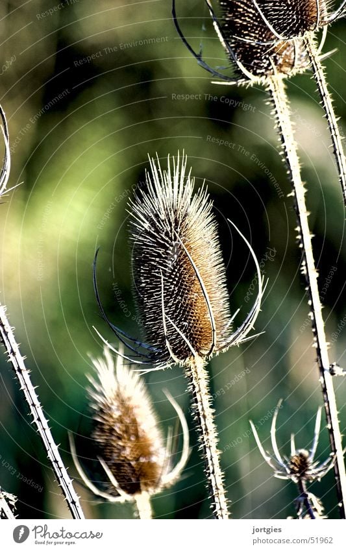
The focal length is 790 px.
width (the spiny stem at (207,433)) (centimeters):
0.6
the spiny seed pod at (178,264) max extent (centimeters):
7.3
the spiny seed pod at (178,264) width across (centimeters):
3.3
